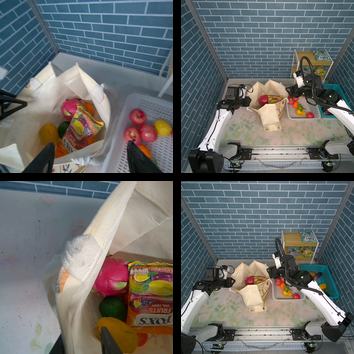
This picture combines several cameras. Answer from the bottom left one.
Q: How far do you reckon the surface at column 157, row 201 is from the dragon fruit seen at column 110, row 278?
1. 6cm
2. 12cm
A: 2.
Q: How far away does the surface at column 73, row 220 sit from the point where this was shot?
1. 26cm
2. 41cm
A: 2.
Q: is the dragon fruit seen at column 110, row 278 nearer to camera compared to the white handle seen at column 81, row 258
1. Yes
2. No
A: 2.
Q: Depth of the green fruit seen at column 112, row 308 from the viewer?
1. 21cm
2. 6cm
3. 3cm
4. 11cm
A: 1.
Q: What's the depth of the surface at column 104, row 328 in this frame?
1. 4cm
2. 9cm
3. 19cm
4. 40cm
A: 2.
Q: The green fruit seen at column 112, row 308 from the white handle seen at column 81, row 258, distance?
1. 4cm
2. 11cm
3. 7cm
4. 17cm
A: 4.
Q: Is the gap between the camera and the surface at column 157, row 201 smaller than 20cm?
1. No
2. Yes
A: 2.
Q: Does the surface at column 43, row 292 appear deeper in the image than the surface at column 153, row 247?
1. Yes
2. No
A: 1.
